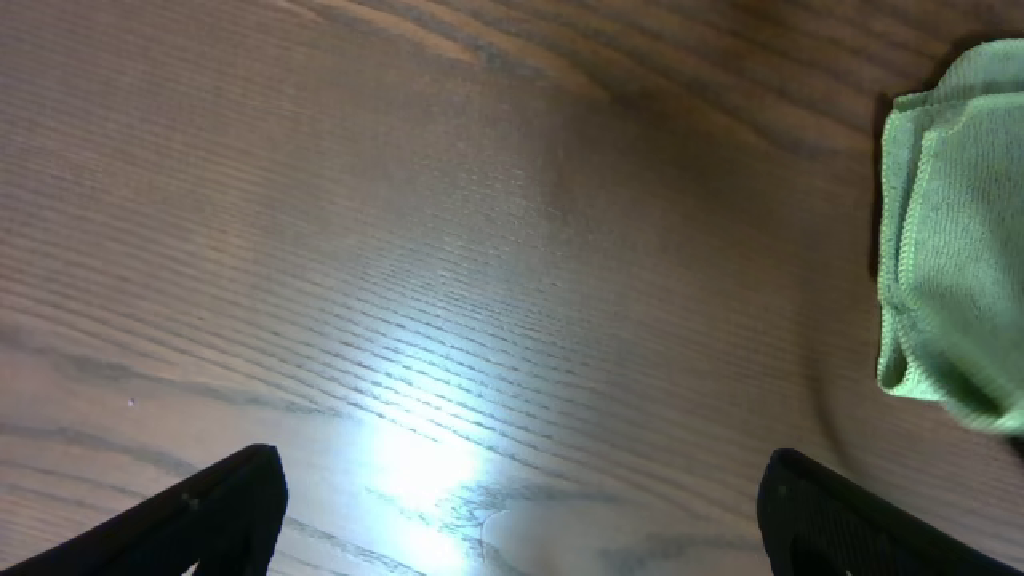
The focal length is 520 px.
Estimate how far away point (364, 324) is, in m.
0.253
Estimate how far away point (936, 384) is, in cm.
23.5
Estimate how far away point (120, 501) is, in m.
0.273
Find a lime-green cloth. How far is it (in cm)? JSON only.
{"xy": [951, 263], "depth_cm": 23.0}
